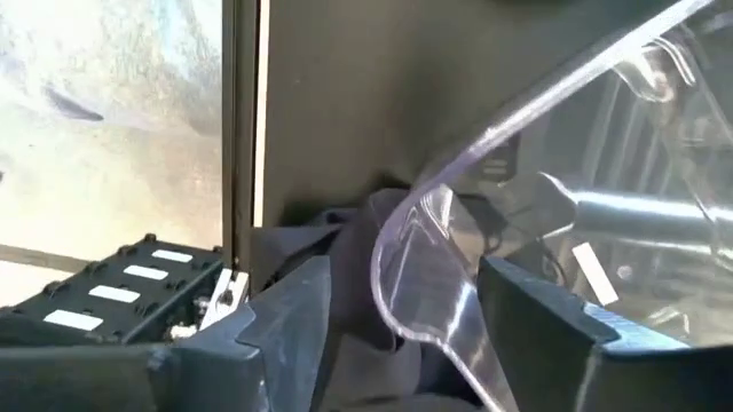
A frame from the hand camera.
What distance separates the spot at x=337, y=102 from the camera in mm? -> 207
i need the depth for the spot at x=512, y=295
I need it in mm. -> 83
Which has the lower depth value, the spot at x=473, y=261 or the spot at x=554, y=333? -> spot at x=554, y=333
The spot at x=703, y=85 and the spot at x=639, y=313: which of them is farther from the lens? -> spot at x=639, y=313
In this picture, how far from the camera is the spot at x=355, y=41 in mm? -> 195
